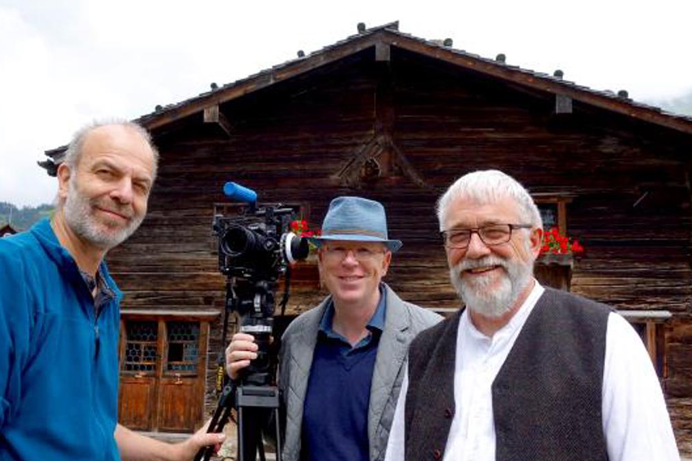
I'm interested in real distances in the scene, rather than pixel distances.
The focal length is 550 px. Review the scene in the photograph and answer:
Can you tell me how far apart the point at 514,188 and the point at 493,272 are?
29cm

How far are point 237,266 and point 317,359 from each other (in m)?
0.56

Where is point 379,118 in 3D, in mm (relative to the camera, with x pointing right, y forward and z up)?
(538, 9004, 1807)

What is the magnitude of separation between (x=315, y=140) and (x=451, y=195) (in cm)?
739

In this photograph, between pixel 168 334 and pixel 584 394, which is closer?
pixel 584 394

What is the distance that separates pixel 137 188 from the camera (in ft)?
5.89

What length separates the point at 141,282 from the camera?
8992 millimetres

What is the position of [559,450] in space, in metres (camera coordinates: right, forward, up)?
(0.57, 1.46, -0.58)

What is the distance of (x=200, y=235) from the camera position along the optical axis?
356 inches

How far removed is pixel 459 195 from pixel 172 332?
8.04 meters

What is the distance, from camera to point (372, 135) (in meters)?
8.93

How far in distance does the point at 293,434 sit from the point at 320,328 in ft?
1.48

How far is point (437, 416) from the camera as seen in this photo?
1698 millimetres

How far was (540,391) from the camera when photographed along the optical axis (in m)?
1.54

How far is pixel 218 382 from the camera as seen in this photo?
6.83 feet

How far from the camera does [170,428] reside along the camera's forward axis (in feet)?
27.9

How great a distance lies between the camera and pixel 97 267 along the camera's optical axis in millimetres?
1758

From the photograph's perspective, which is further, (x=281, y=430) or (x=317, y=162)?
(x=317, y=162)

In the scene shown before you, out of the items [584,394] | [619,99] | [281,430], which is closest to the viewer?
[584,394]

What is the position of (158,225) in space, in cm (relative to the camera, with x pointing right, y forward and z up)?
(-315, 910, 8)

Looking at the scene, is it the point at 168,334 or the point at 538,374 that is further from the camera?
the point at 168,334

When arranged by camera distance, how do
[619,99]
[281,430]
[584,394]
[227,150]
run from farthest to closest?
[227,150] > [619,99] > [281,430] > [584,394]

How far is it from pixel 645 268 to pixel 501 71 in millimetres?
3560
